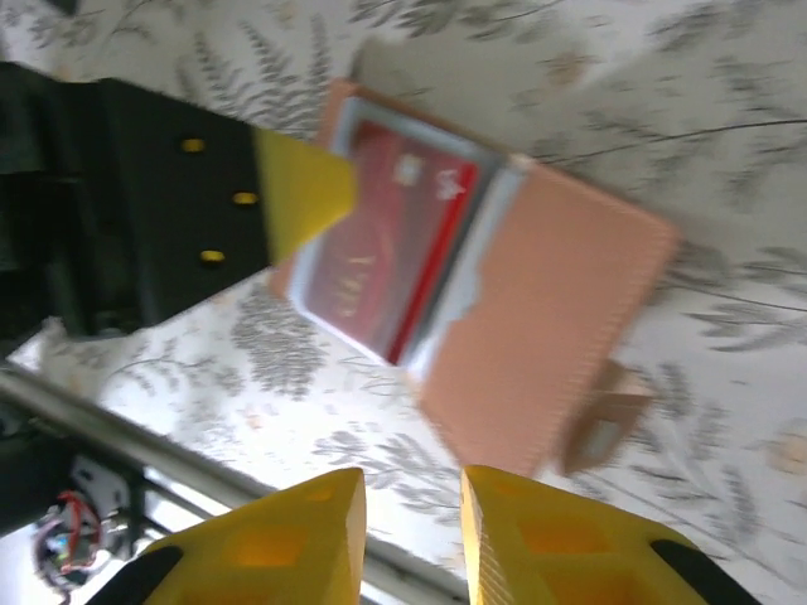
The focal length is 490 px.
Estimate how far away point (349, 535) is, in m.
0.072
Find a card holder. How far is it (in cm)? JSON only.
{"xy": [559, 261], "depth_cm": 15.8}
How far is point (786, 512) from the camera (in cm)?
16.2
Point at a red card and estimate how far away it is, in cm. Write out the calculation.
Pixel: (376, 271)
Endpoints: (345, 334), (422, 142)
Apparent size = √((422 − 345)² + (334 − 142)²) = 207 px
Real size ≈ 8.5 cm
Distance from the camera = focal length × real size ÷ apparent size = 490 × 8.5 ÷ 207 = 20.1 cm
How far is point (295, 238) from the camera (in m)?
0.135
